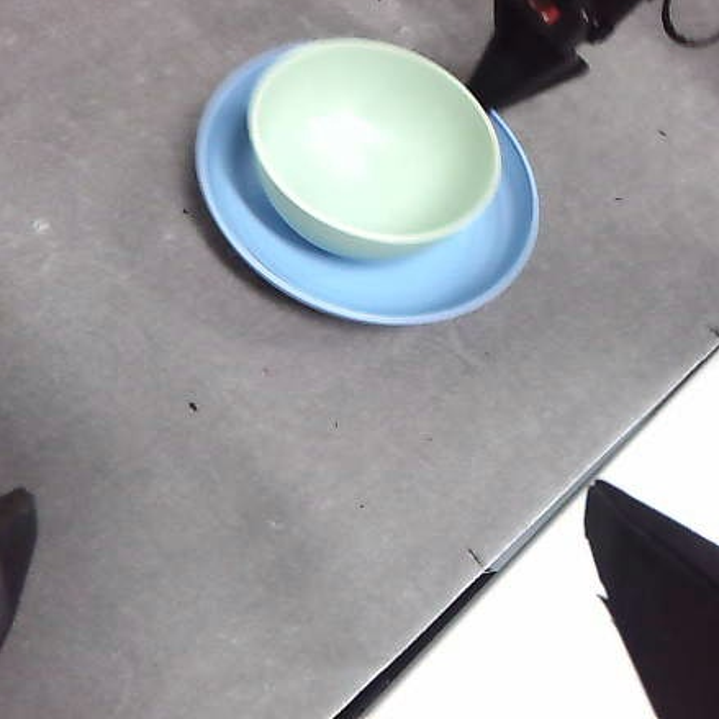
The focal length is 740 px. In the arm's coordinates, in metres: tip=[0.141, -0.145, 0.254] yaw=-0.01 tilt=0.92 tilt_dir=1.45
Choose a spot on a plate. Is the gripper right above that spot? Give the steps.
Plate: at (441, 277)
Where the gripper would land: (242, 681)
Error right in the picture ≈ 0.105 m
Error up in the picture ≈ 0.211 m
Picture right, in the arm's axes = (cos(yaw), sin(yaw)) = (cos(-0.01), sin(-0.01)) = (1.000, -0.010)
Picture up, in the arm's axes = (-sin(yaw), cos(yaw)) = (0.010, 1.000)
Move = error right × picture right + error up × picture up = 0.105 × (1.000, -0.010) + 0.211 × (0.010, 1.000) = (0.107, 0.210) m
Target = tip + move = (0.141, -0.145) + (0.107, 0.210) = (0.248, 0.065) m
Distance to move = √(0.107² + 0.210²) = 0.236 m
Lined up (within 0.02 m)? 0.236 ≥ 0.02, so no
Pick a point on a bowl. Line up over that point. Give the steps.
Bowl: at (375, 144)
Where the gripper would land: (242, 681)
Error right in the picture ≈ 0.071 m
Error up in the picture ≈ 0.312 m
Picture right, in the arm's axes = (cos(yaw), sin(yaw)) = (cos(-0.01), sin(-0.01)) = (1.000, -0.010)
Picture up, in the arm's axes = (-sin(yaw), cos(yaw)) = (0.010, 1.000)
Move = error right × picture right + error up × picture up = 0.071 × (1.000, -0.010) + 0.312 × (0.010, 1.000) = (0.074, 0.311) m
Target = tip + move = (0.141, -0.145) + (0.074, 0.311) = (0.215, 0.166) m
Distance to move = √(0.074² + 0.311²) = 0.320 m
Lined up already (within 0.02 m)? 0.320 ≥ 0.02, so no
